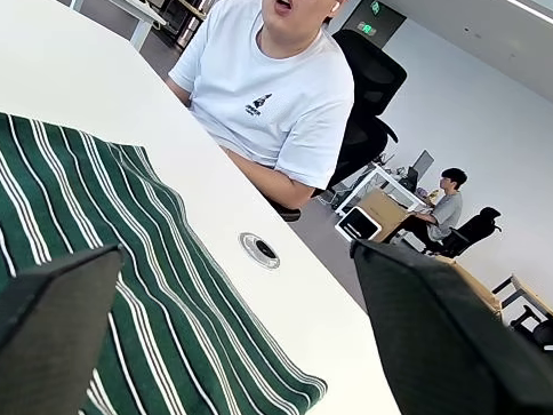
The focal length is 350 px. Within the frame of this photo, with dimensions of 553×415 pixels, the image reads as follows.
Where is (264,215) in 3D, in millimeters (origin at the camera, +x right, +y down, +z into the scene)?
(-17, 11, 479)

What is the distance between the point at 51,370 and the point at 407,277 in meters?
0.073

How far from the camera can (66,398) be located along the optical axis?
6.9cm

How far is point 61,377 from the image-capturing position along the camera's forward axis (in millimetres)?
67

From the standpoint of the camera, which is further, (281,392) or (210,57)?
(210,57)

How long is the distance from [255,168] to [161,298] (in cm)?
62.7

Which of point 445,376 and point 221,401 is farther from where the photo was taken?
point 221,401

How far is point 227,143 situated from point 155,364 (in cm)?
73.5

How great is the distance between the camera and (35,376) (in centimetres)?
5.9

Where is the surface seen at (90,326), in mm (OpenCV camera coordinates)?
(-44, 28, 79)

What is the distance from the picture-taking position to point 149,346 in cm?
19.2

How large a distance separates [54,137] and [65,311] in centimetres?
27.7

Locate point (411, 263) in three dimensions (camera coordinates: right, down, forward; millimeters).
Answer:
(28, 12, 76)

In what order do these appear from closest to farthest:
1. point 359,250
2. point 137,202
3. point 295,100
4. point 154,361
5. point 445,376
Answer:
1. point 445,376
2. point 359,250
3. point 154,361
4. point 137,202
5. point 295,100

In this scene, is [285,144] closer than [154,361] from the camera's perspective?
No

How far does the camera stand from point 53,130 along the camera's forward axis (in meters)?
0.292

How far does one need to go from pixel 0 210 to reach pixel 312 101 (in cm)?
72.1

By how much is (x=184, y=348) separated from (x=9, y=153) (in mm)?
192

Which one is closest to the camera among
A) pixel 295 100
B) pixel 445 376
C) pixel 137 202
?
pixel 445 376

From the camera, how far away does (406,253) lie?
0.086m

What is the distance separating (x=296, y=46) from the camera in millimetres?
821

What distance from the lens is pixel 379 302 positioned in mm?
88

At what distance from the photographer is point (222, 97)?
2.832 feet
